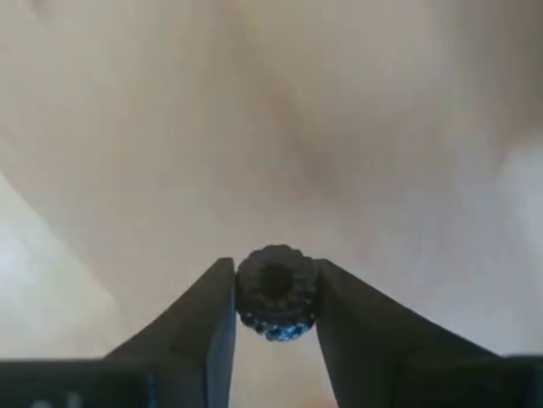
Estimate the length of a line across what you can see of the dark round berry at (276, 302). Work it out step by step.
Real span ≈ 2.4 cm
Opposite edges: (276, 245), (276, 340)
Apparent span = 340 - 245 = 95 px
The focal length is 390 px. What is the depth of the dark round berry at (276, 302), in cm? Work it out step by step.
Depth = focal length * real span / apparent span = 390 * 2.4 / 95 = 9.9 cm
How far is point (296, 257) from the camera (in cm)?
9.7
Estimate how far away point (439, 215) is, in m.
0.133
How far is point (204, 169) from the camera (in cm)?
13.1
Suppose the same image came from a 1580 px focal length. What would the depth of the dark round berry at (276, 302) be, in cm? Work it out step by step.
Depth = focal length * real span / apparent span = 1580 * 2.4 / 95 = 39.9 cm
